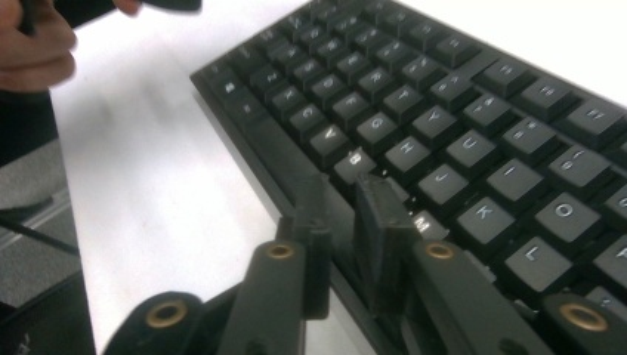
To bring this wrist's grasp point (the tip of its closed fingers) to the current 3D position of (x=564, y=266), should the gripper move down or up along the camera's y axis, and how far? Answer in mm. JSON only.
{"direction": "down", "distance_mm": 20}

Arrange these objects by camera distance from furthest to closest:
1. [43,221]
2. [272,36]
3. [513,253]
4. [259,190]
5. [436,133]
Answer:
[43,221], [272,36], [259,190], [436,133], [513,253]

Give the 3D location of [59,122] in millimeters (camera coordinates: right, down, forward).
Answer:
(-185, -40, 233)

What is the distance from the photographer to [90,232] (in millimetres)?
169

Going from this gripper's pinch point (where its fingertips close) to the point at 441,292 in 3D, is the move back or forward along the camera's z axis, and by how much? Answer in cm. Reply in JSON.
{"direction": "back", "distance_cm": 5.7}

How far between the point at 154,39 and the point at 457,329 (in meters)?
0.305

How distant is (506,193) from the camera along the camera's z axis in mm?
110

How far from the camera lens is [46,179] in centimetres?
115.1

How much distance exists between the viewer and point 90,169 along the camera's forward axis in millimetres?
197

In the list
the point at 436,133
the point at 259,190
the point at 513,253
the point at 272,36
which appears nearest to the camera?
the point at 513,253

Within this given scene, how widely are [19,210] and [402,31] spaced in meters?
1.377

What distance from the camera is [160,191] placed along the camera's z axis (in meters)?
0.174

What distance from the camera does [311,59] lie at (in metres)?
0.176

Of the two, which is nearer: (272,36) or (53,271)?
(272,36)

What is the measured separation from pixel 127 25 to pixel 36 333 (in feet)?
0.864

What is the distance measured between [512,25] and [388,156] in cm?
13.1

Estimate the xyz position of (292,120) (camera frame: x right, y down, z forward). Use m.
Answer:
(-0.010, -0.027, 0.155)

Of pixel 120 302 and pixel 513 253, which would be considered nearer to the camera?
pixel 513 253

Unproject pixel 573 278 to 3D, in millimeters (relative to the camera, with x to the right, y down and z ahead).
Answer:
(77, 30, 94)

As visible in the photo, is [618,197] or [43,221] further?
[43,221]

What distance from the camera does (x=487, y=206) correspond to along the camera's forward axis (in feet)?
0.359

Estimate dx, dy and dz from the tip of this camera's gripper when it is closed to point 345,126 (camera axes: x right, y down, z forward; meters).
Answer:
(0.006, -0.030, 0.034)

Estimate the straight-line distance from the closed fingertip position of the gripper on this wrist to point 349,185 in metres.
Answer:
0.011

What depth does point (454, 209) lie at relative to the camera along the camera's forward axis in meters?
0.113

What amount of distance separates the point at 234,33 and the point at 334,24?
9.6cm

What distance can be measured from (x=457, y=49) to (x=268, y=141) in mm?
100

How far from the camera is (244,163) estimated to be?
0.564 feet
